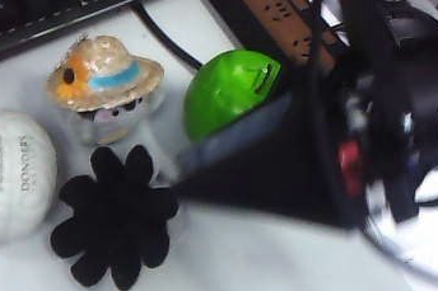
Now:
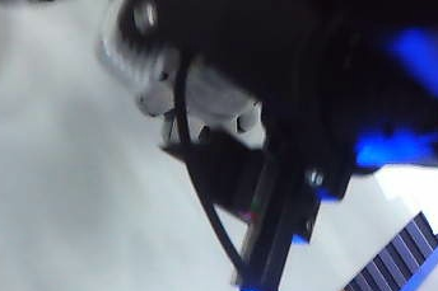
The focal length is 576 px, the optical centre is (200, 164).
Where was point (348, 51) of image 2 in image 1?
moved
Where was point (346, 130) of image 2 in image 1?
moved
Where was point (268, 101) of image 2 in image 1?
moved
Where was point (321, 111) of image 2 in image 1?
moved
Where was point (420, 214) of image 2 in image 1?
out of view
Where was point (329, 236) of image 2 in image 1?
out of view
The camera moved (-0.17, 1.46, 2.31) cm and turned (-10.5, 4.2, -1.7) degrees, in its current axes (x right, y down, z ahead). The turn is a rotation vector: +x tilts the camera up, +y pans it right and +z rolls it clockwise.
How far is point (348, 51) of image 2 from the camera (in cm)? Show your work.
Match in image 1: it moved, so can't triangulate
Depth ≈ 19.6 cm
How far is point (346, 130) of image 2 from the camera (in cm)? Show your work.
Match in image 1: it moved, so can't triangulate
Depth ≈ 19.9 cm
